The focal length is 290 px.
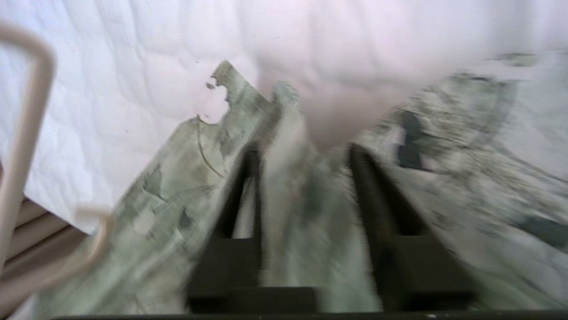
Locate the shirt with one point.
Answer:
(310, 222)

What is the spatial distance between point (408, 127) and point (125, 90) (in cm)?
33.8

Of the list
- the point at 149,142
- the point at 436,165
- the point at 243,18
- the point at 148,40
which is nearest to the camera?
the point at 436,165

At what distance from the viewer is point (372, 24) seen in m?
0.174

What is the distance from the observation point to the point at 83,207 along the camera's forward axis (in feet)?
1.853

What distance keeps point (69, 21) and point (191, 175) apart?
31.6cm

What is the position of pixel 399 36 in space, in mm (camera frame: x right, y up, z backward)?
(68, 74, -169)

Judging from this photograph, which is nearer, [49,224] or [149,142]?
[149,142]

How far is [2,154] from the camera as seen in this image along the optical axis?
0.651 m

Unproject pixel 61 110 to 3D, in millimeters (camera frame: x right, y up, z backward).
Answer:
(-367, 83, -462)

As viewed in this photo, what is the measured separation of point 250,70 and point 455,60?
0.150 meters

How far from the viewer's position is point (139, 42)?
30.4 cm

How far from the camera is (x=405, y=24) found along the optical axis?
0.165 metres

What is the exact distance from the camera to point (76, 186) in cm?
54.4

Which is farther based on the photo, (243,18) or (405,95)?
(243,18)

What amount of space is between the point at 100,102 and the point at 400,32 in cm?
39.6

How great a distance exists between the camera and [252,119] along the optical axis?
193mm

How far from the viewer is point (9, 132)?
0.618 metres
